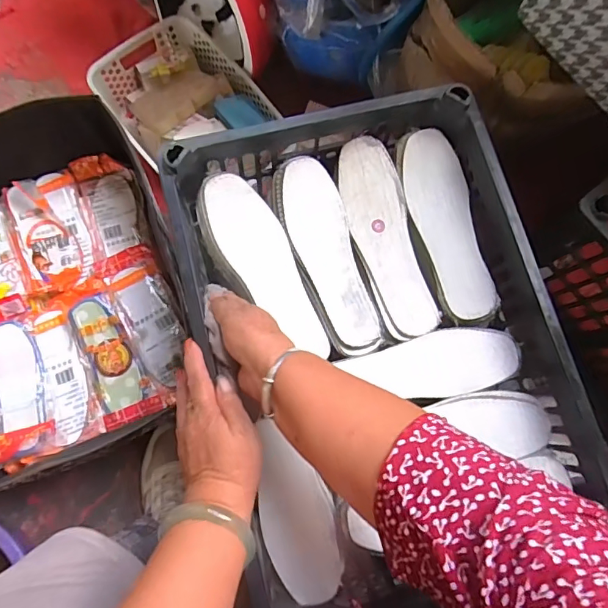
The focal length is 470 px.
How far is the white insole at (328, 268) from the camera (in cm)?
53.1
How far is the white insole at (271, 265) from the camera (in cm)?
50.9
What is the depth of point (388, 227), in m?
0.528
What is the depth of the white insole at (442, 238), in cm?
53.7
